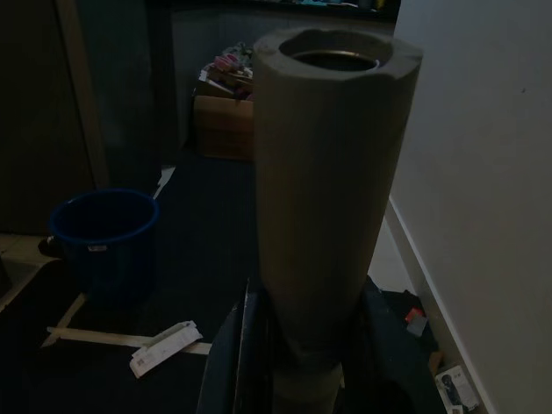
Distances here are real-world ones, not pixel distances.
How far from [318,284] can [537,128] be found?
74.6 cm

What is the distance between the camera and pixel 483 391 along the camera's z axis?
28.36 inches

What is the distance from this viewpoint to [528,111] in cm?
66.2

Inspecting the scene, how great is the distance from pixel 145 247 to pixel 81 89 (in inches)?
17.11

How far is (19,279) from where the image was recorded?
992mm

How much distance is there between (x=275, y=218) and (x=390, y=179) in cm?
2.2

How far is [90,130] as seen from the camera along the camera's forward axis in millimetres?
957

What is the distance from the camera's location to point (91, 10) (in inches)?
34.29

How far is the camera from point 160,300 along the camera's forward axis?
3.165ft

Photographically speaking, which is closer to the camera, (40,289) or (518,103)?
(518,103)

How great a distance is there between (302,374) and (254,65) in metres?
0.073

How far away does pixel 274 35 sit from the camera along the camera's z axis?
0.219 feet

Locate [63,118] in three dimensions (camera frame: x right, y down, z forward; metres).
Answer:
(-0.562, -0.234, 0.942)

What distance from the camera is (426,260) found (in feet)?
3.456

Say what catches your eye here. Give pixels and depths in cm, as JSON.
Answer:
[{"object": "thick grey broom handle", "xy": [323, 190], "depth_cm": 5.9}]

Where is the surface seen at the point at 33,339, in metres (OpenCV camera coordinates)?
(-0.566, 0.309, 0.839)

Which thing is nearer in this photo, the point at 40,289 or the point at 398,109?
the point at 398,109

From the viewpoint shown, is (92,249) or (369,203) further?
(92,249)
